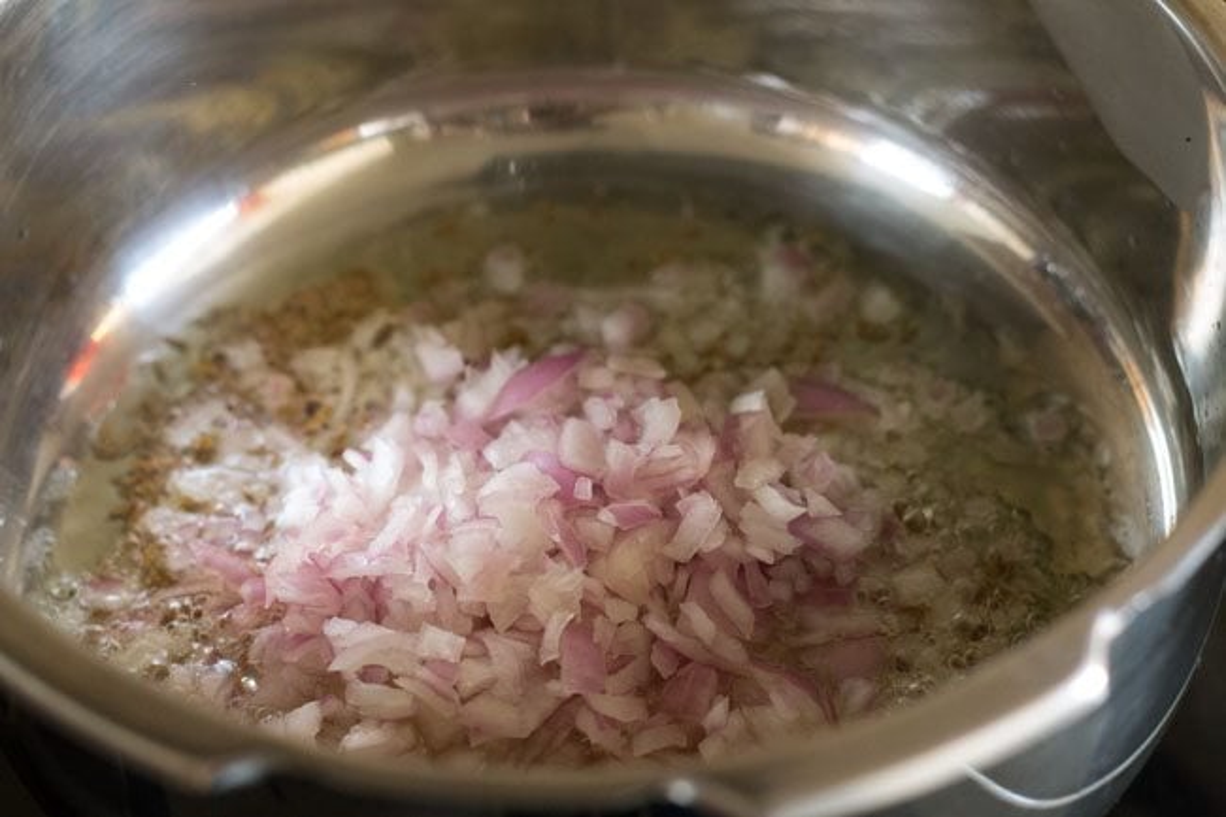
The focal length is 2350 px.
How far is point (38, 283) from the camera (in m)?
0.325
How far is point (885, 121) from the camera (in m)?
0.350
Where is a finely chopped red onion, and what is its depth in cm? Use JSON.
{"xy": [551, 534], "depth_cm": 28.9}
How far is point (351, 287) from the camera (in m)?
0.337
